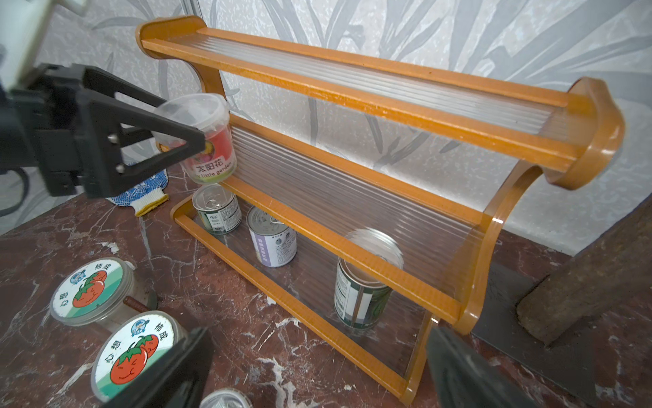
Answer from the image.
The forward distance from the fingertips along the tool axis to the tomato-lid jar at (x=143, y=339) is 4.1in.
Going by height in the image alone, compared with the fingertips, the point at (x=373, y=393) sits lower.
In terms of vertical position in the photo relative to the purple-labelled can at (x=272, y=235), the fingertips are further down.
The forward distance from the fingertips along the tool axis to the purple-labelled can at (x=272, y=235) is 8.8in.
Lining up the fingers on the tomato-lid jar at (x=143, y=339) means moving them 7.8in to the left and 6.0in down.
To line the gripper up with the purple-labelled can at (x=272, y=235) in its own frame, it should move 2.8in to the left and 4.0in down.
